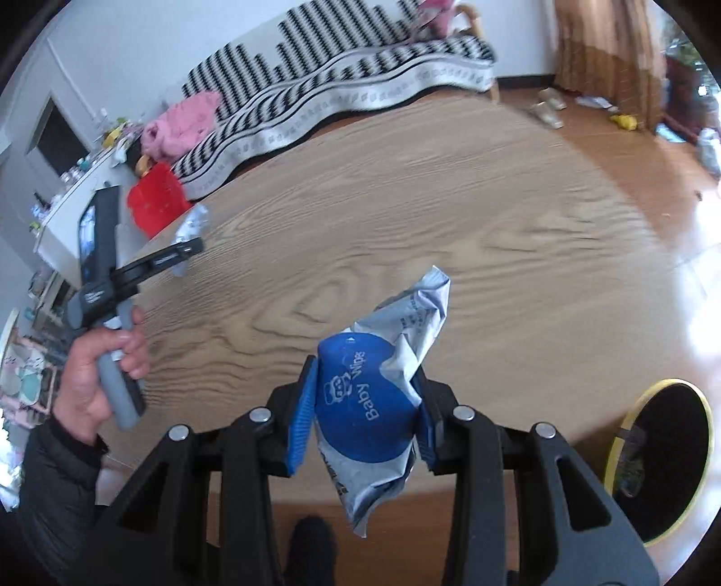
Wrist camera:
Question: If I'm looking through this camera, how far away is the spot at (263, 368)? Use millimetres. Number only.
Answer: 207

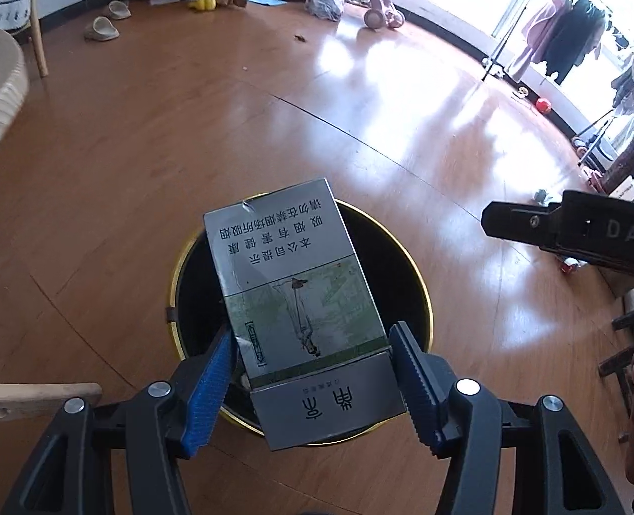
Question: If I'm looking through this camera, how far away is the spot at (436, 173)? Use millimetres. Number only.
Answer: 857

